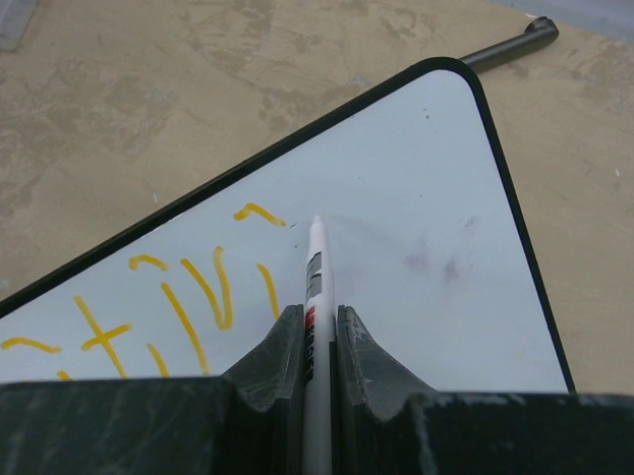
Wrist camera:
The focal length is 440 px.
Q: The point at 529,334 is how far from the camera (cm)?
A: Roughly 26.0 centimetres.
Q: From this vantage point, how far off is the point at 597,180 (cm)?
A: Maybe 39.9 centimetres.
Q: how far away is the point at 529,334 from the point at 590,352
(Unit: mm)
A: That's roughly 148 millimetres.
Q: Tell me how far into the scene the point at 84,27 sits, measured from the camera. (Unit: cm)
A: Maybe 47.8 centimetres.
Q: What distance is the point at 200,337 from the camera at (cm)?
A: Roughly 21.8 centimetres.
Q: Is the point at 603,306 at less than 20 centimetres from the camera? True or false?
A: false
